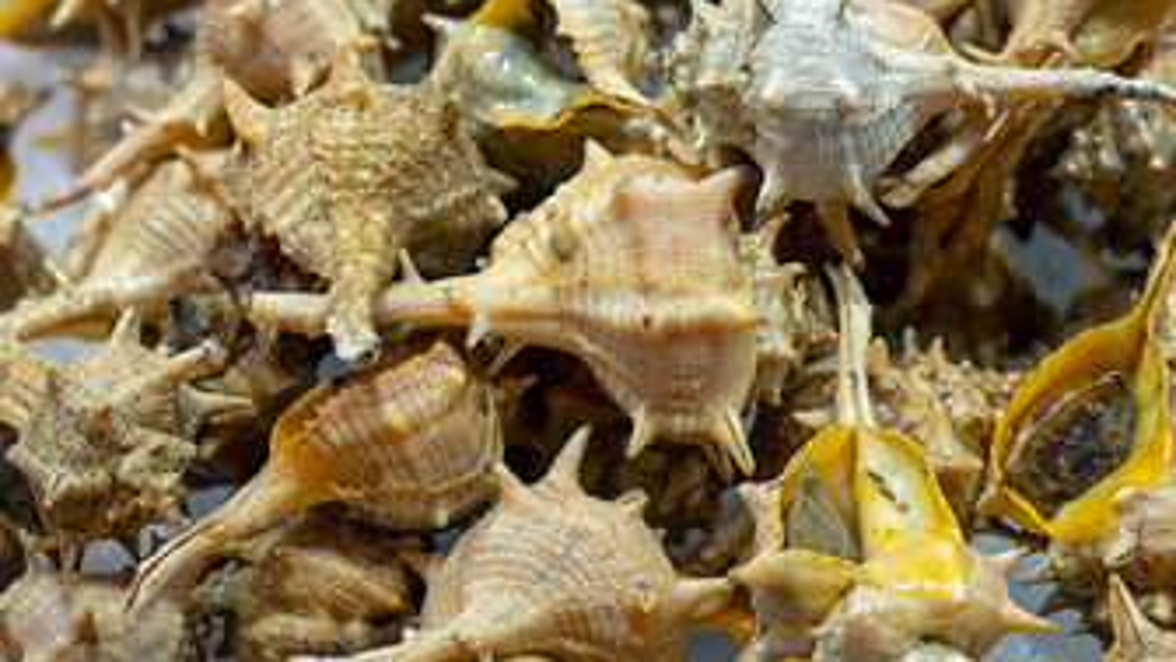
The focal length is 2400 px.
The estimated width of the small shell at (624, 299) is 1.5 inches.
The actual length of the small shell at (624, 299) is close to 2.8 inches.
